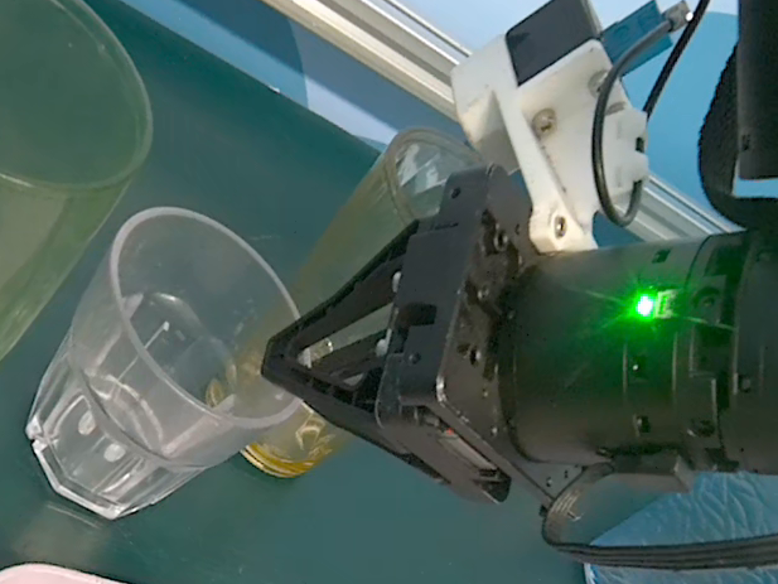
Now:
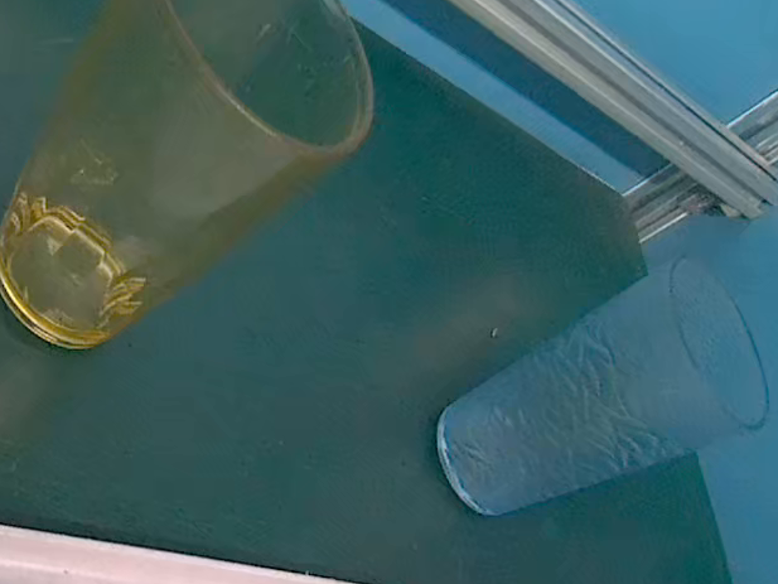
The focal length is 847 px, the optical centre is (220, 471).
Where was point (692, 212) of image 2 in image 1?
out of view
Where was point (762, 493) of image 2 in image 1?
out of view
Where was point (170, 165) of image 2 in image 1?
hidden
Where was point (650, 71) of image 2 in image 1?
hidden
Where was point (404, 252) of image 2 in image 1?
hidden
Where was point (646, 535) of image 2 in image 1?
out of view
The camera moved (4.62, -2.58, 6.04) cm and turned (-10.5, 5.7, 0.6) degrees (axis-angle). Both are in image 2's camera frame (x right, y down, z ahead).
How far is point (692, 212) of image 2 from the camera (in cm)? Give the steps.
Match in image 1: out of view, so can't triangulate
Estimated depth ~ 69.6 cm
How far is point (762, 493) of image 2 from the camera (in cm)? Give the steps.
Match in image 1: out of view, so can't triangulate
Estimated depth ~ 63.9 cm
